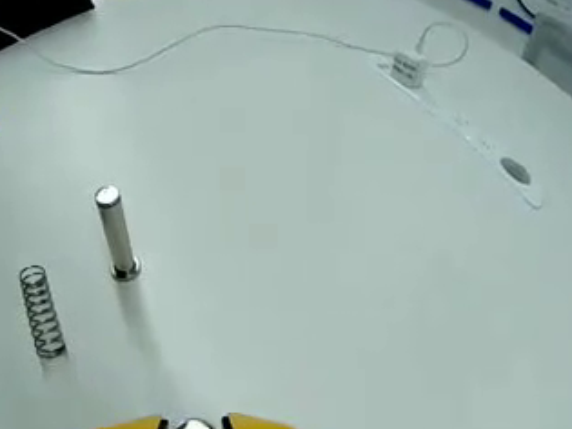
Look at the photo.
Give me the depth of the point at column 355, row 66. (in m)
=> 0.444 m
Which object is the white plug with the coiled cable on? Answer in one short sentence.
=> The white plug is on the white power strip.
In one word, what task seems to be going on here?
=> Assembly
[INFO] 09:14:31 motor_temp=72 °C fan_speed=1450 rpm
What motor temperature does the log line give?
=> 72 °C
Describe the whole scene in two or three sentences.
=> A pale, mostly empty tabletop is seen from above, with a coiled metal piece and an upright metal pin on the left side. A white power strip with a plug and cable lies toward the upper right. Yellow tips, probably from the gripper, show at the bottom edge.
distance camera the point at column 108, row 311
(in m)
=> 0.176 m
